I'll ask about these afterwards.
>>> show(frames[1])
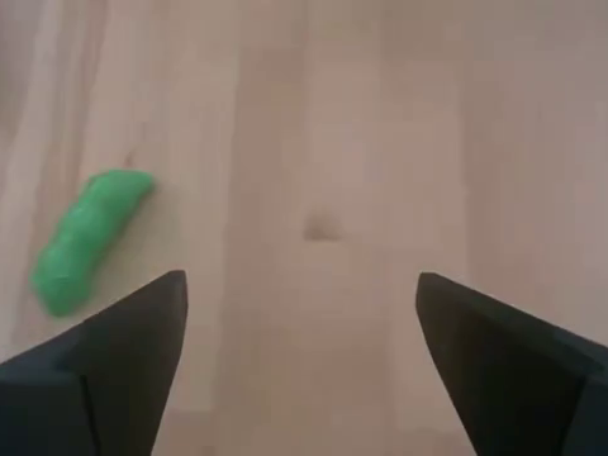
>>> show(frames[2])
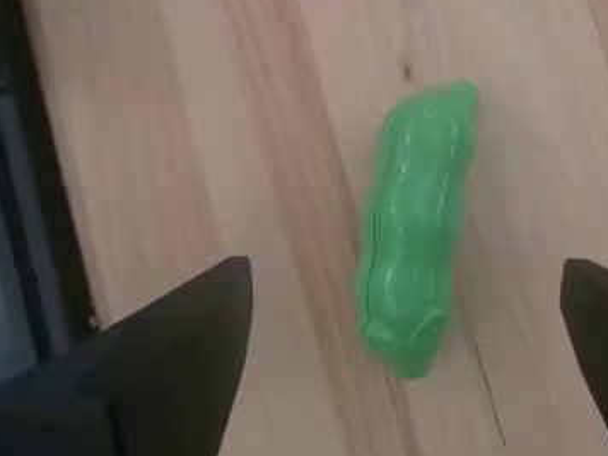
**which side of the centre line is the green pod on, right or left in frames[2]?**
right

